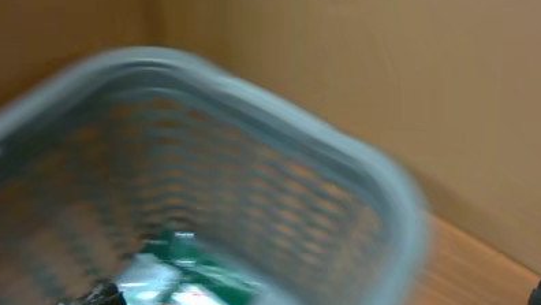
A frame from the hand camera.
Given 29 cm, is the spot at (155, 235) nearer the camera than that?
No.

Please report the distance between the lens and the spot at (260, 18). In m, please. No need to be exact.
Around 0.61 m.

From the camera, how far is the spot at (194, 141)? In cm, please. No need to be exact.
Around 43 cm.

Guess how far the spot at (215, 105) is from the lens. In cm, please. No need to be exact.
Around 38 cm.

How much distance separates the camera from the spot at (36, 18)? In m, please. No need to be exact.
Around 0.47 m.

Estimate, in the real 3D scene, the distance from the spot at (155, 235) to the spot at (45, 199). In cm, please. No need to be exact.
Around 17 cm.

